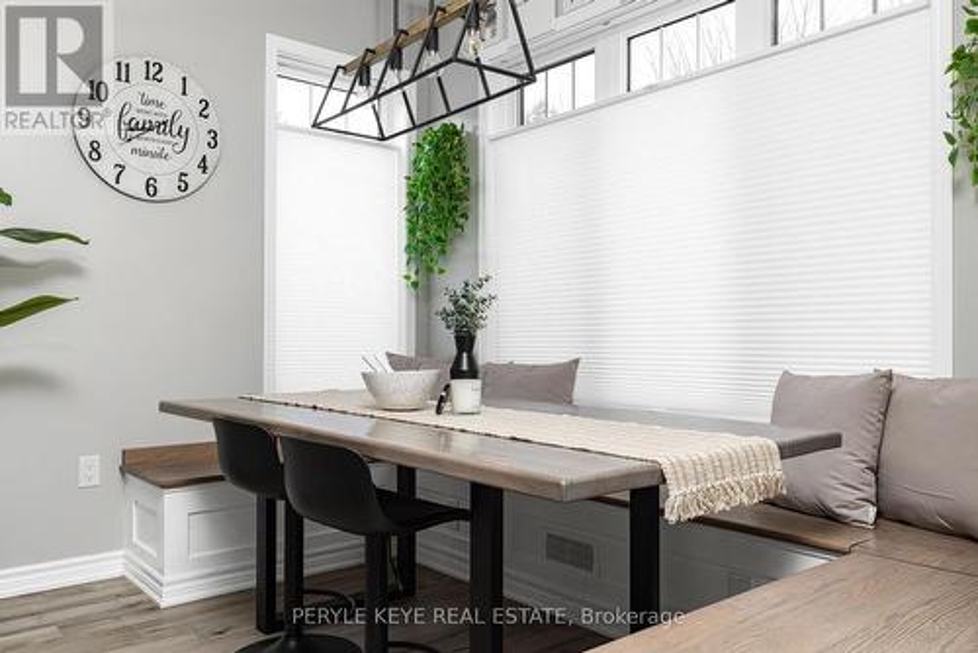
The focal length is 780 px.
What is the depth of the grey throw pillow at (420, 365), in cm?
394.5
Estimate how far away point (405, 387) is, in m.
2.416
